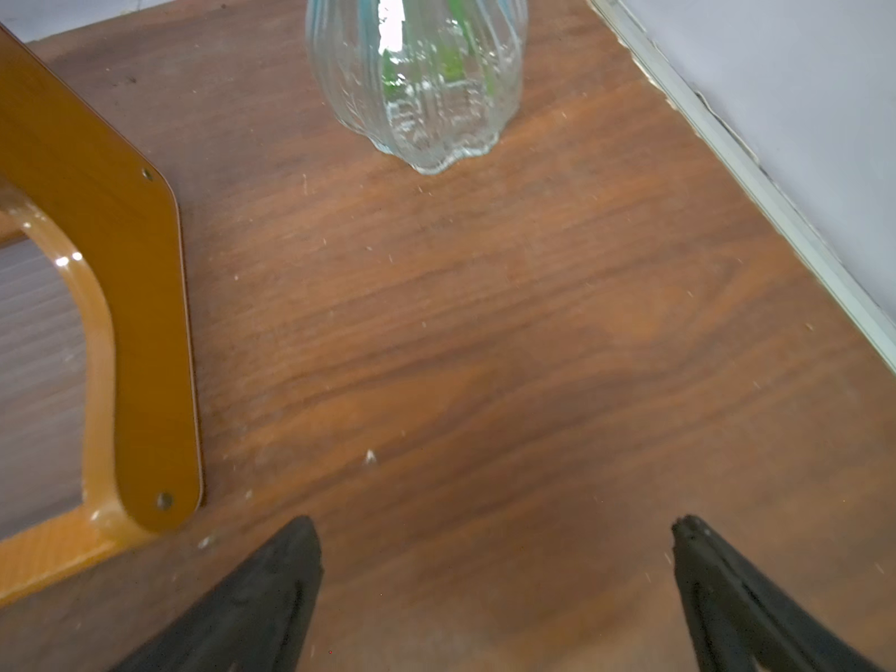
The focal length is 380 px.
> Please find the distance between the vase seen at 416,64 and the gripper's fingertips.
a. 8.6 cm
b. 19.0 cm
b. 19.0 cm
